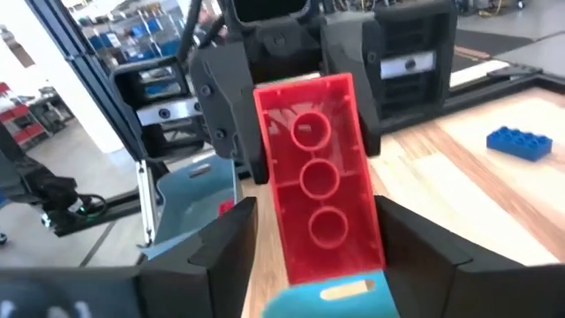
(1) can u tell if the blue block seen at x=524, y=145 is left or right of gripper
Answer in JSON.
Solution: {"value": "right"}
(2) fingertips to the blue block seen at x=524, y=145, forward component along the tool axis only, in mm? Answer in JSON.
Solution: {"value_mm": 261}
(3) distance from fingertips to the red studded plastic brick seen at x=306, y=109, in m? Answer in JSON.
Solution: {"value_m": 0.039}
